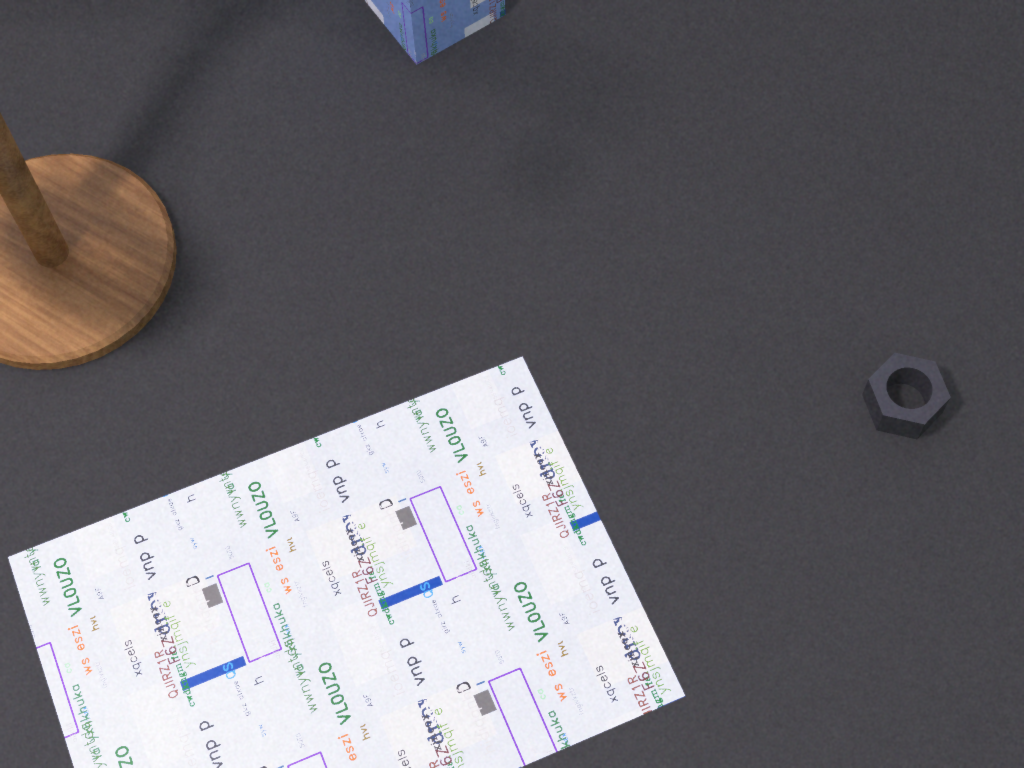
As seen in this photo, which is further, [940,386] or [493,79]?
[493,79]

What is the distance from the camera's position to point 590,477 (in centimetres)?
91.6

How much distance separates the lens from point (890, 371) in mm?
917

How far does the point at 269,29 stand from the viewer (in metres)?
1.05

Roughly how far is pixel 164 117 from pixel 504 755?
436 millimetres

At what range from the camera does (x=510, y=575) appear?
892 millimetres

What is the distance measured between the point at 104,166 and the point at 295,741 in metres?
0.36

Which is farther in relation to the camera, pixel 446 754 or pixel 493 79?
pixel 493 79

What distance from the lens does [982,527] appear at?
0.90m

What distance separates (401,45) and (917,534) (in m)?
0.43

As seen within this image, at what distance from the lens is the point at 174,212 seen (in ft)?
3.25

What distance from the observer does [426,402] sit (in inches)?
36.85

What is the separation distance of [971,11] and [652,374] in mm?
320

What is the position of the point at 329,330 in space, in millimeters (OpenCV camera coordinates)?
(-103, -30, 956)

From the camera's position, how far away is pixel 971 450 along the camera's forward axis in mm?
918

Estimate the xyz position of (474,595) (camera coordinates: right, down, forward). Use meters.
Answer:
(-0.020, 0.111, 0.888)

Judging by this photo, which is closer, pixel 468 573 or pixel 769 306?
pixel 468 573

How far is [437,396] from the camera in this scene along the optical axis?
0.94 meters

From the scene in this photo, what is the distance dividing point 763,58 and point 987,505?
0.31 m

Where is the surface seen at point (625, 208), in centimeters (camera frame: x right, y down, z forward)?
(6.6, -10.2, 98.7)

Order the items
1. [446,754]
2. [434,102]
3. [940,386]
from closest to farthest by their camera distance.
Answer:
1. [446,754]
2. [940,386]
3. [434,102]

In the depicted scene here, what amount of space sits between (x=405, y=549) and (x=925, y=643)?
0.899ft

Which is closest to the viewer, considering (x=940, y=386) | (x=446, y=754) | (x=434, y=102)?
(x=446, y=754)
